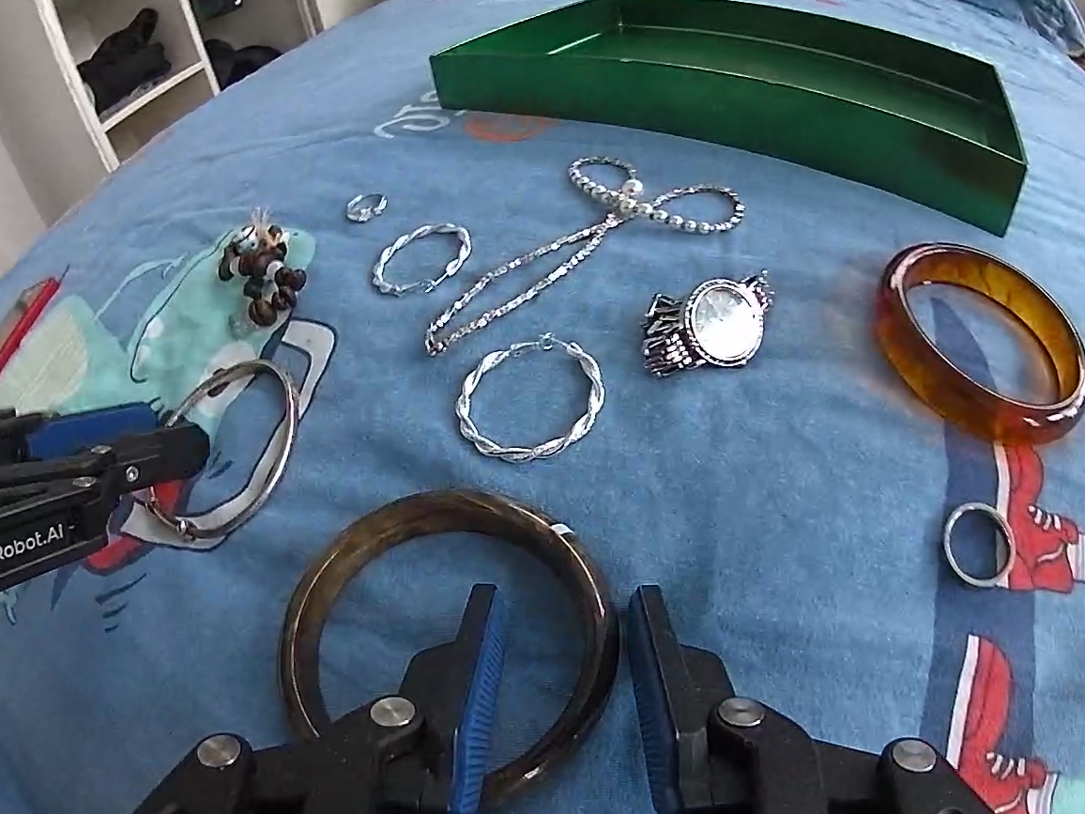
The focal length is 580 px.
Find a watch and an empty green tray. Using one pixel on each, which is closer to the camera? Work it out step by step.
Watch: at (717, 323), depth ≈ 15.0 cm
Empty green tray: at (741, 79), depth ≈ 19.3 cm
Depths: 15.0 < 19.3
Closer to the camera: watch
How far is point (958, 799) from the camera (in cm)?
5.1
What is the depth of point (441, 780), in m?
0.064
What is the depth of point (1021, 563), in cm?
10.6
